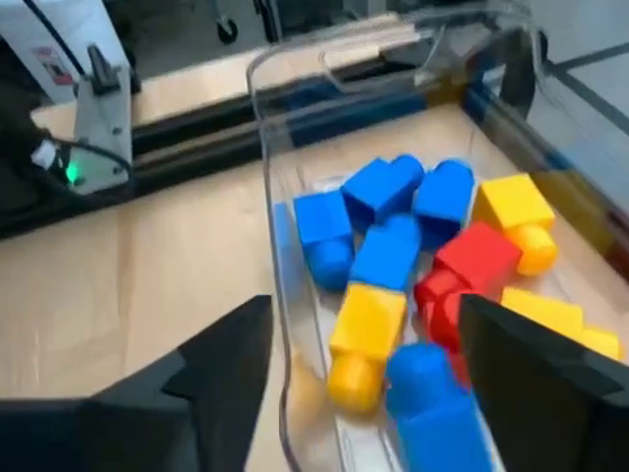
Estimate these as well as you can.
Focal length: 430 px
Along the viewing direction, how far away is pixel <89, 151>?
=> ~13.8 in
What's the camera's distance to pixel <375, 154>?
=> ~13.6 in
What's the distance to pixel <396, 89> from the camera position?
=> ~14.6 in
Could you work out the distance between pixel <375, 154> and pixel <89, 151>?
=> ~9.2 in
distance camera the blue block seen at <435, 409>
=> ~6.5 in
